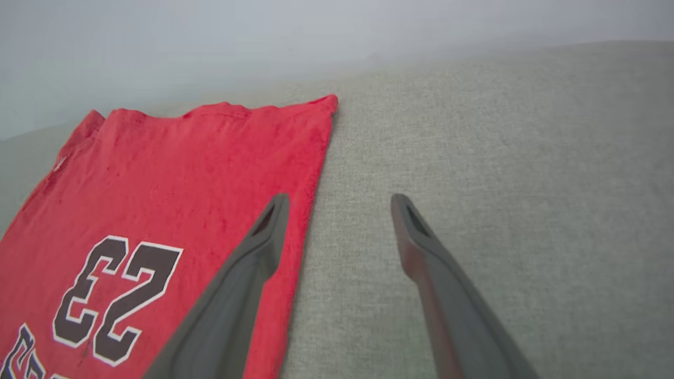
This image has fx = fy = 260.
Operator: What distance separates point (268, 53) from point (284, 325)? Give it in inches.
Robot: Approximately 14.8 in
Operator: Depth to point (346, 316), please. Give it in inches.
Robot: Approximately 6.0 in
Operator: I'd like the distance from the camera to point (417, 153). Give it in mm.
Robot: Approximately 200 mm
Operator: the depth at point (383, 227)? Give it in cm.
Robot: Approximately 17.4 cm
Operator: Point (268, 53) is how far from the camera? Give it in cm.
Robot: Approximately 38.8 cm
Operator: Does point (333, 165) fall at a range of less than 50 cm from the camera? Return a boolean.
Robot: True
